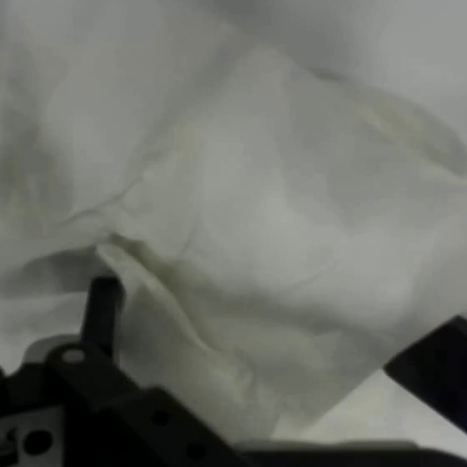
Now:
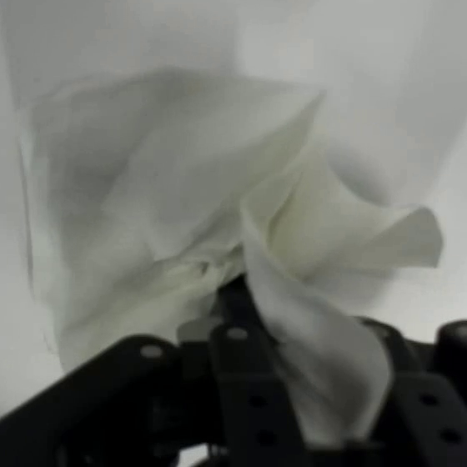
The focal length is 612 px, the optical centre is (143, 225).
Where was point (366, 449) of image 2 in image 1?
on the gripper
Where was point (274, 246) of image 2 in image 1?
moved
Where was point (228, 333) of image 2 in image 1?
on the gripper
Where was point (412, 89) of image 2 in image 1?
out of view
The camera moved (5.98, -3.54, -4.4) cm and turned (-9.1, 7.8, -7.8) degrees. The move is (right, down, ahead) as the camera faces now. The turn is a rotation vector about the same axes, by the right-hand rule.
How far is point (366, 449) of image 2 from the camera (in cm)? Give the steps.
Same point in image 1: it moves with the camera, so can't triangulate
Depth ≈ 9.5 cm
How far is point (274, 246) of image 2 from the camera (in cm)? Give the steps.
Same point in image 1: it moved, so can't triangulate
Depth ≈ 16.1 cm
